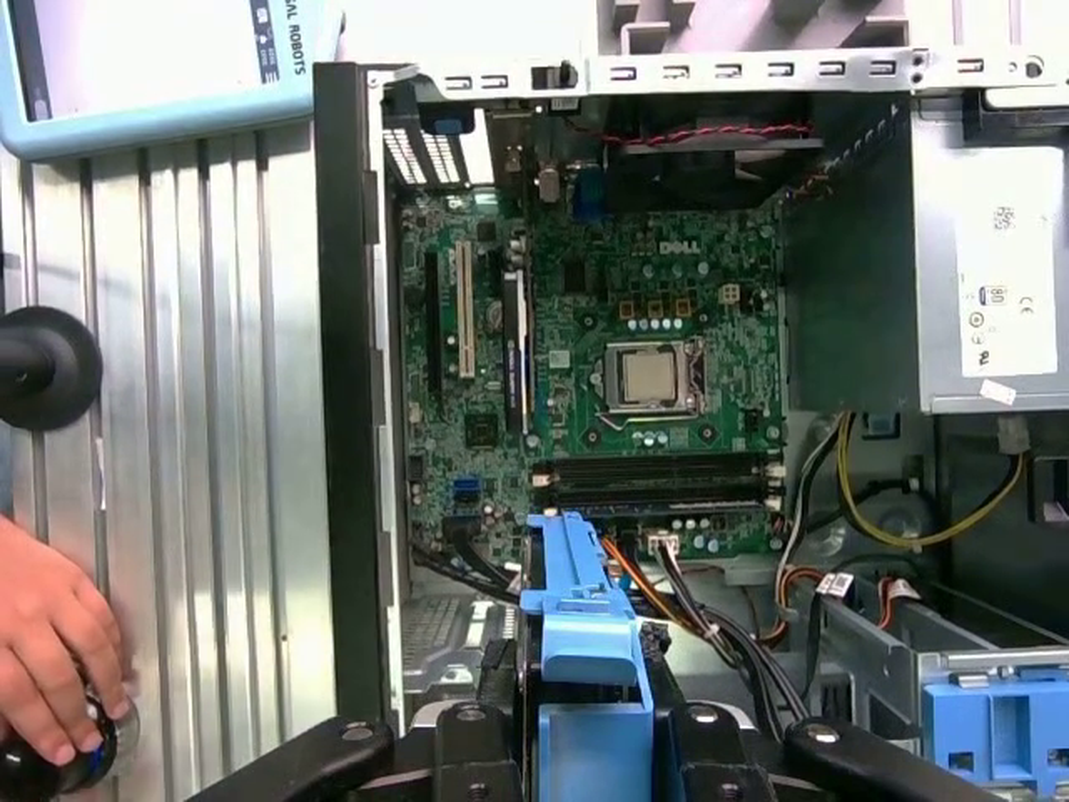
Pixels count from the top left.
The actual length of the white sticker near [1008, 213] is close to 3.9 inches.
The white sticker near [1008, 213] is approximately 1.7 inches in width.
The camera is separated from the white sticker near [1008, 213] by 11.4 inches.
